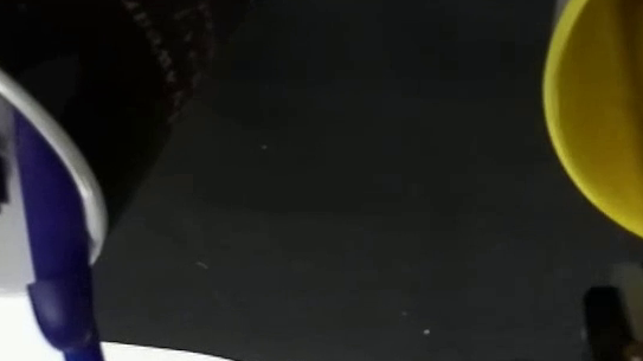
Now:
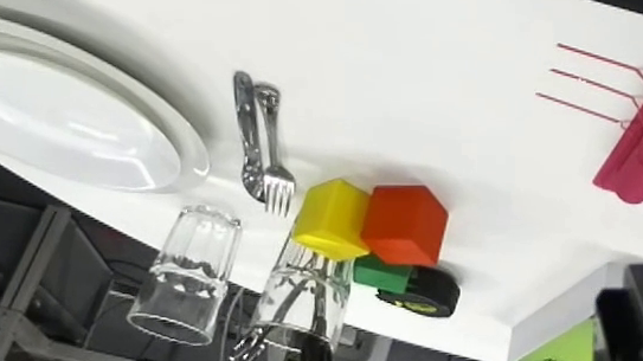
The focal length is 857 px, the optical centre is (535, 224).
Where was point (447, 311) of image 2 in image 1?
out of view
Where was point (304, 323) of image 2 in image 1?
out of view
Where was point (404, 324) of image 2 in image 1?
out of view
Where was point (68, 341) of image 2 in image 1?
out of view
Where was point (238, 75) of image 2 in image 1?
out of view
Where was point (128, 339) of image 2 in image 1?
out of view
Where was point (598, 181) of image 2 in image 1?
out of view
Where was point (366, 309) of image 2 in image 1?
out of view
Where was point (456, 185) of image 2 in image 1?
out of view
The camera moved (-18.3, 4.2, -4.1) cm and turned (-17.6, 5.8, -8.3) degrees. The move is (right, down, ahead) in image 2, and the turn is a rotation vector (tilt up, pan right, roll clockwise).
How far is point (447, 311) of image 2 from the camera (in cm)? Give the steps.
Same point in image 1: out of view, so can't triangulate
Depth ~ 85.8 cm
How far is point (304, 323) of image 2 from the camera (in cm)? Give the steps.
Same point in image 1: out of view, so can't triangulate
Depth ~ 72.4 cm
